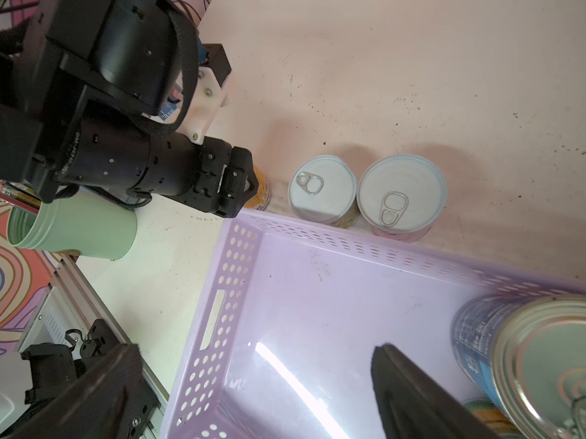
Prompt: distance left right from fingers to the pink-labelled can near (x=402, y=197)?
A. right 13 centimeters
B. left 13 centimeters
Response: A

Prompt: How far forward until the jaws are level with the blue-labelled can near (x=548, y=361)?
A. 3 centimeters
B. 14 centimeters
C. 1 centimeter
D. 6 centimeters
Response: A

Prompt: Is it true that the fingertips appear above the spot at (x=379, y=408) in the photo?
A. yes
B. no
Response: A

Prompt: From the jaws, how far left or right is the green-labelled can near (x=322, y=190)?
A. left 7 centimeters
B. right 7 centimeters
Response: B

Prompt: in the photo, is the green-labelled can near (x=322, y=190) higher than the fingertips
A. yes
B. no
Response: A

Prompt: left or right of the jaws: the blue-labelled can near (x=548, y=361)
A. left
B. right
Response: B

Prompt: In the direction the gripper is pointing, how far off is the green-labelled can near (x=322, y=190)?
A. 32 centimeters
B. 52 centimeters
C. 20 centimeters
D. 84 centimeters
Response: C

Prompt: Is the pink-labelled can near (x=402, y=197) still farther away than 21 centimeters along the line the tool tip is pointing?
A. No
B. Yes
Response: A

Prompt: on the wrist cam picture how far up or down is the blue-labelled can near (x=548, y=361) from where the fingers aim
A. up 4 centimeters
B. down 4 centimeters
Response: B

